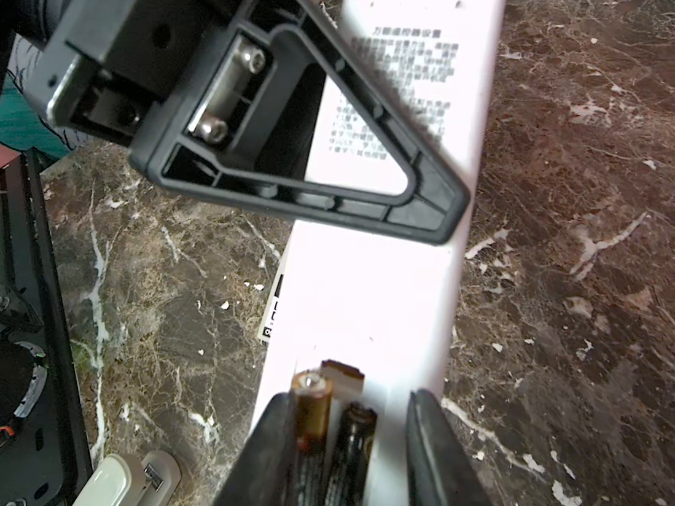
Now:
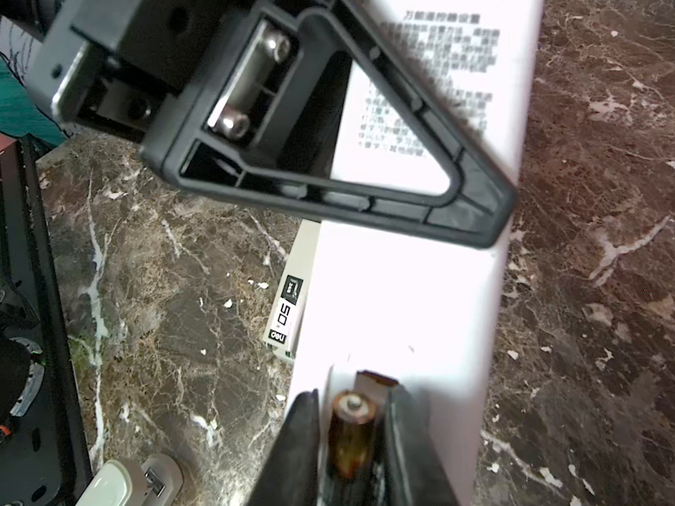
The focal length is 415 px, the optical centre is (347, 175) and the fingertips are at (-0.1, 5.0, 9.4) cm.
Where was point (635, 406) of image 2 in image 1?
[614, 394]
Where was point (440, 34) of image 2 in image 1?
[404, 47]
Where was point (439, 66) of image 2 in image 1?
[403, 76]
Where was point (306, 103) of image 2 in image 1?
[282, 111]
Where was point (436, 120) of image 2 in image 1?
[397, 126]
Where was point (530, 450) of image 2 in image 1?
[513, 438]
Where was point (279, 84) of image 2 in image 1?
[255, 93]
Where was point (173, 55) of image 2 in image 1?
[157, 67]
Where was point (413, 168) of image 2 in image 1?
[377, 171]
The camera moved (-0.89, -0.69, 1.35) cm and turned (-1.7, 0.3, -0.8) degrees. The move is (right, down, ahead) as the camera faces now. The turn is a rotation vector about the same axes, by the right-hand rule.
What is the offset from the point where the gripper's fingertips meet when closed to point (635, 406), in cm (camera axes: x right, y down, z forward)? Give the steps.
Match in image 1: (614, 394)
Lens distortion: small
Without the rotation = (614, 394) rotated by (1.7, -0.3, 0.8) degrees = (604, 381)
Shift in x = 604 - 635 = -31 px
Pixels from centre = 604 - 347 = 257 px
Depth = (focal length * move right - pixels from centre * move ahead) / shift = (415 * (-0.89) - 257 * 1.35) / (-31) = (-369.35 - 346.95) / (-31) = -716.3 / (-31) = 23.1 cm
Right of the camera ~ 16.1 cm
Down from the camera ~ 12.0 cm
From the fingertips = (right, down, depth) - fingertips = (16.1, 12.0, 23.1) - (-0.1, 5.0, 9.4) = (16.2, 7.0, 13.7) cm
Would closing now pinch that exact spot? no
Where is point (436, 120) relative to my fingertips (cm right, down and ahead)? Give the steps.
Match in image 1: (397, 126)
Lens distortion: small
Without the rotation = (397, 126) rotated by (1.7, -0.3, 0.8) degrees = (396, 114)
Shift in x = 396 - 436 = -40 px
Pixels from centre = 396 - 347 = 49 px
Depth = (focal length * move right - pixels from centre * move ahead) / shift = (415 * (-0.89) - 49 * 1.35) / (-40) = (-369.35 - 66.15) / (-40) = -435.5 / (-40) = 10.9 cm
Right of the camera = (x - centre x) * depth / focal length = (436 - 347) * 10.9 / 415 = 2.3 cm
Down from the camera = (y - centre y) * depth / focal length = (120 - 175) * 10.9 / 415 = -1.4 cm
From the fingertips = (right, down, depth) - fingertips = (2.3, -1.4, 10.9) - (-0.1, 5.0, 9.4) = (2.4, -6.4, 1.5) cm
Would closing now pinch that exact spot? no
